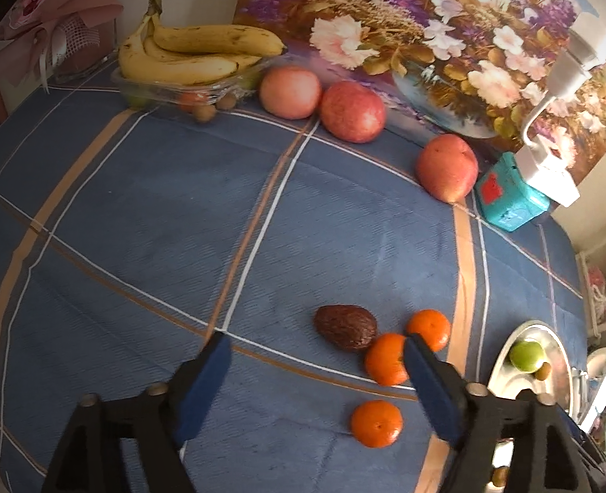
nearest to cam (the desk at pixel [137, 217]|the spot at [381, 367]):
The spot at [381, 367].
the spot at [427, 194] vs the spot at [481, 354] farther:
The spot at [427, 194].
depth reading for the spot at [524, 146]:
8.6 inches.
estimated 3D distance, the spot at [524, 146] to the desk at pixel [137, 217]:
16.5 inches.
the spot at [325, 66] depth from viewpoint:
10.9 inches.
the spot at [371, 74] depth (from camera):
10.7 inches.
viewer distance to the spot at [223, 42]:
8.2 inches.
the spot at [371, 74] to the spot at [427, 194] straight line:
6.5 inches.
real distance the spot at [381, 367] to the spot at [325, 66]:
13.1 inches.
